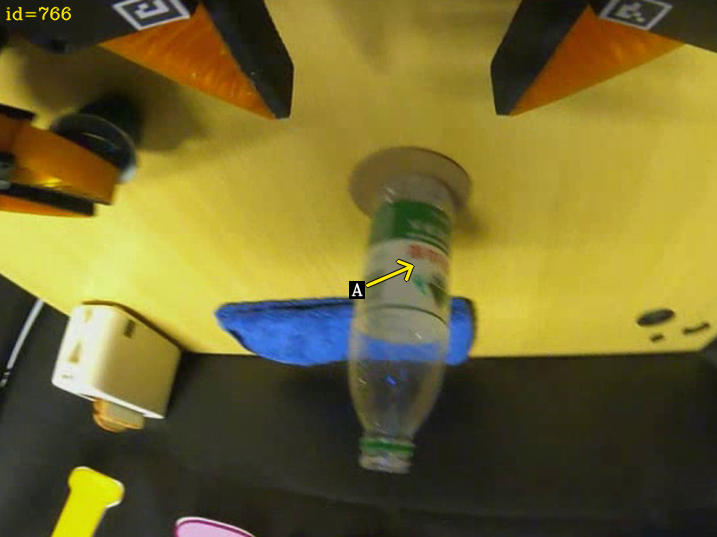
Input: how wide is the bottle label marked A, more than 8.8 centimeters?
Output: no
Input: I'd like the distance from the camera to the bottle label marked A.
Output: About 25.9 centimeters from the camera.
